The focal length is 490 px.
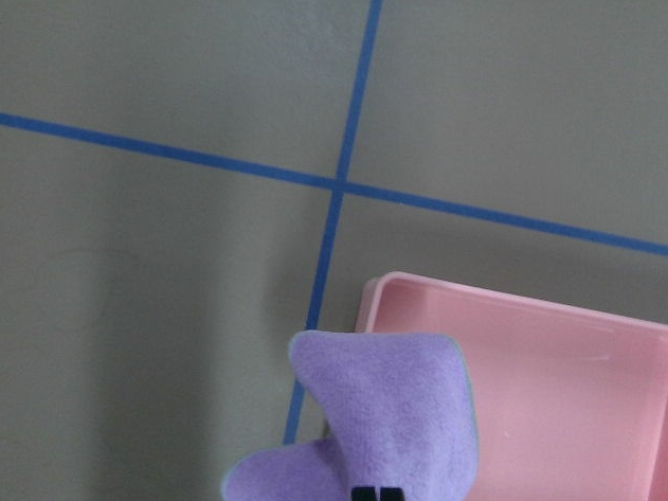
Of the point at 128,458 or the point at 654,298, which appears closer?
the point at 128,458

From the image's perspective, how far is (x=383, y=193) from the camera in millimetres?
407

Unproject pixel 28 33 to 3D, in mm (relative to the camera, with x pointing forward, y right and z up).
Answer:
(381, -239, 170)

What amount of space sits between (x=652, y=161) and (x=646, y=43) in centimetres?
10.5

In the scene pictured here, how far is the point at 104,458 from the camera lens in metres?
0.394

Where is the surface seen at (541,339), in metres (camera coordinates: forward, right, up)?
(0.415, 0.176, -0.075)

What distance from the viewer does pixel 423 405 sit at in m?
0.227

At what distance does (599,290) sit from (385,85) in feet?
0.848

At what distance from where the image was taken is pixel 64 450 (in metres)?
0.391

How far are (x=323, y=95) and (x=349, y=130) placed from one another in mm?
36

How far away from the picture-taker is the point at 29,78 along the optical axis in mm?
382

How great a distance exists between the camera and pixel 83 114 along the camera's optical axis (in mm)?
387

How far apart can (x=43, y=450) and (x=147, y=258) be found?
172 mm

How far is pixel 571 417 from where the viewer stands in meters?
0.425

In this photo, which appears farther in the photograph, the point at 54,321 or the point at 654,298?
the point at 654,298

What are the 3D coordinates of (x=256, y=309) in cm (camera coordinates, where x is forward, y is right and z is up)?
(40.2, -6.3, -4.9)

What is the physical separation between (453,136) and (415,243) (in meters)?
0.097

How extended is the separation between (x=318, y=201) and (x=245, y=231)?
0.064 meters

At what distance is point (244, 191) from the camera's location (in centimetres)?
39.8

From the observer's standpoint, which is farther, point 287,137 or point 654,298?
point 654,298

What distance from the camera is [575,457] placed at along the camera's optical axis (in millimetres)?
426
